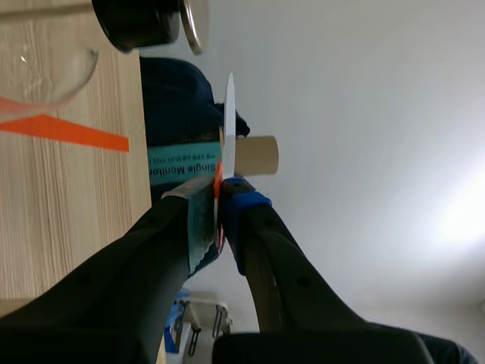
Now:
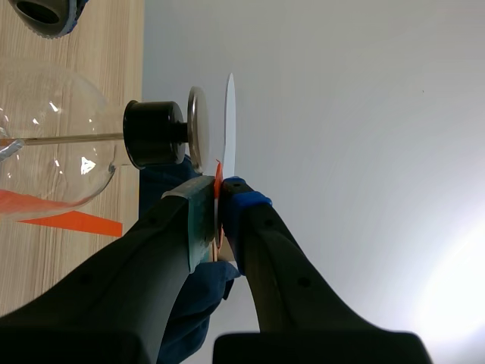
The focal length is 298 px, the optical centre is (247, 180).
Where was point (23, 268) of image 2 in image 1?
[20, 180]
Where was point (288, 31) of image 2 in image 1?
out of view
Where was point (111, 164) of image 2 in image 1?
[91, 47]
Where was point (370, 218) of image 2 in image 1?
[389, 134]
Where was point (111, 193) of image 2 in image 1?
[111, 105]
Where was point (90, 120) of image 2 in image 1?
out of view
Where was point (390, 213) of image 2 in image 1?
[412, 128]
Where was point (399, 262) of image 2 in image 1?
[415, 178]
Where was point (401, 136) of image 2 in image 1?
[435, 38]
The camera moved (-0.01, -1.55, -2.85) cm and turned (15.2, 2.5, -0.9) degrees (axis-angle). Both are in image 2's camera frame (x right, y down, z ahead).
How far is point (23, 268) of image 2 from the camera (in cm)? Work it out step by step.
Match in image 1: (20, 180)
Lens distortion: small
Corrected for the turn = (20, 180) rotated by (-15.2, -2.5, 0.9) degrees = (-11, 258)
Disparity in x = -11 - 23 = -34 px
Pixels from centre = -11 - 247 = -258 px
Depth = (focal length · move right - pixels from centre · move ahead) / disparity = (298 · (-0.01) - (-258) · (-2.85)) / (-34) = (-2.98 - 735.3) / (-34) = -738.28 / (-34) = 21.7 cm
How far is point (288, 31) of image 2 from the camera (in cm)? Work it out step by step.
Match in image 1: out of view, so can't triangulate
Depth ≈ 72.6 cm
